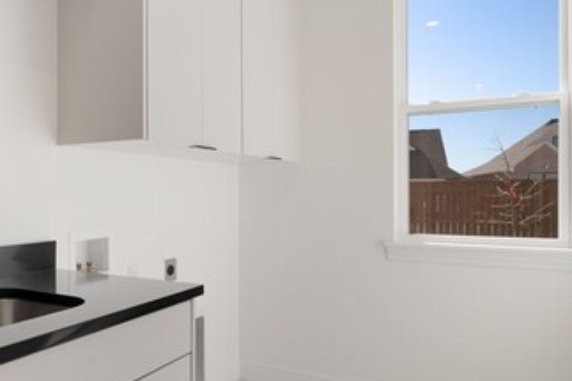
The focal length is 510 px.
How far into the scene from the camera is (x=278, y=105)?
2.86 m

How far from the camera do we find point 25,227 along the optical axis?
1.68 meters

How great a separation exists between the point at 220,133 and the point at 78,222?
2.33 ft

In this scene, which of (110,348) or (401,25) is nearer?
(110,348)

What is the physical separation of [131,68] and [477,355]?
228 cm

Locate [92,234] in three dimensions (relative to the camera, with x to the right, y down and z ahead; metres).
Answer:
(-0.79, 0.18, 1.99)

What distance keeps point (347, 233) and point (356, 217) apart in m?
0.11

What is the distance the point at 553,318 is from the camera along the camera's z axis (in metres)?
2.75

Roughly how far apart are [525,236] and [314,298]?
44.8 inches

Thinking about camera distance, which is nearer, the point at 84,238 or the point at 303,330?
the point at 84,238

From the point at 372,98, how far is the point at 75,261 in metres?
1.89

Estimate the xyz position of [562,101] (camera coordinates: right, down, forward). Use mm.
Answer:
(1303, -428, 2820)

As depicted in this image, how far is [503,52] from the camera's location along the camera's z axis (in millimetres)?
2956

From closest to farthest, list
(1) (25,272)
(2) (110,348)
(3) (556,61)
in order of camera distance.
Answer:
(2) (110,348)
(1) (25,272)
(3) (556,61)

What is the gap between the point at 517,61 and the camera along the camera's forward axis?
2931 mm

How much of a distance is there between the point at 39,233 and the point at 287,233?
1731 mm

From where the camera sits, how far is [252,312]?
130 inches

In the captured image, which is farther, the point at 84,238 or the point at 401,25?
the point at 401,25

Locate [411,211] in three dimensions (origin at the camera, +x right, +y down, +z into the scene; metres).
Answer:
(0.67, 0.12, 3.07)

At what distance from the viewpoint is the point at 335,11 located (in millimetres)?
3131

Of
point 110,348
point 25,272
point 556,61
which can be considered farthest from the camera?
point 556,61

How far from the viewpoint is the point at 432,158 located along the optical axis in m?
3.04

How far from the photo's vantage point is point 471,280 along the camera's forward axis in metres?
2.89
